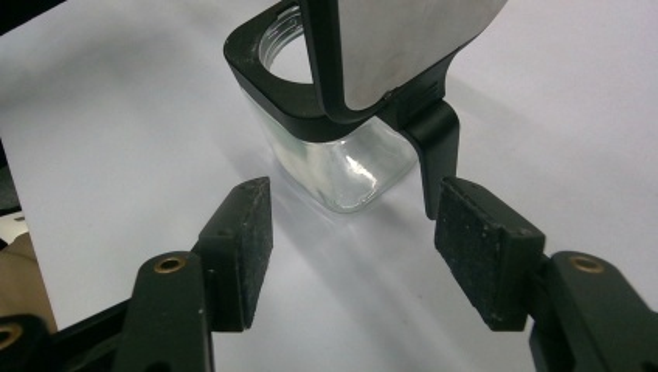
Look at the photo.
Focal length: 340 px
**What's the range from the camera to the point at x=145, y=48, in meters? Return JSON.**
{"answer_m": 0.309}

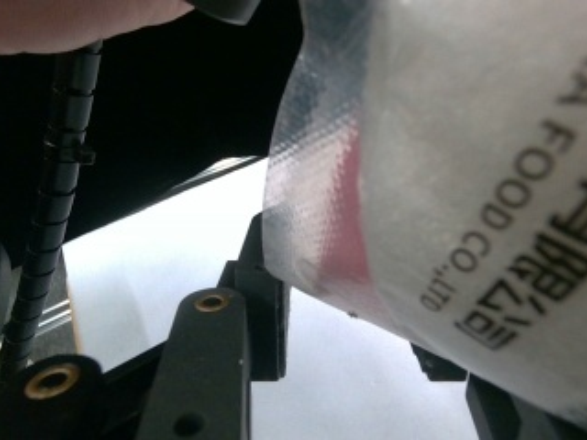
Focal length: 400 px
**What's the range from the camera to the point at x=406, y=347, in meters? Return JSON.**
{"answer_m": 0.217}

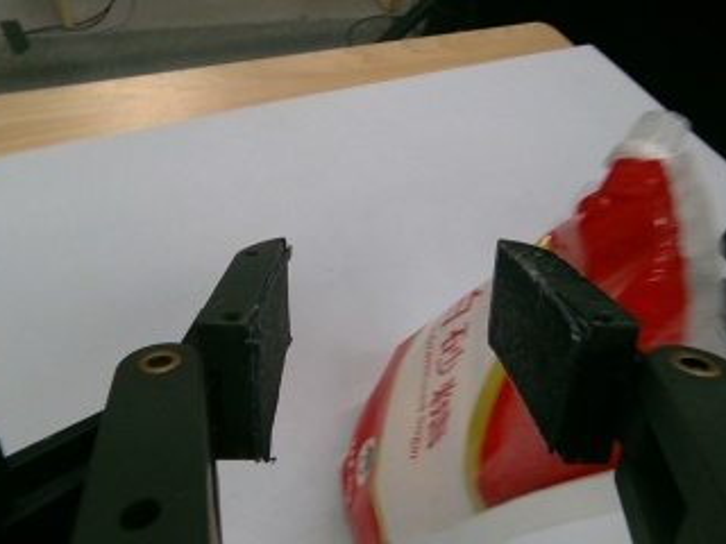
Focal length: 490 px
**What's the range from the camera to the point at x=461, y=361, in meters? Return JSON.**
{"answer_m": 0.179}

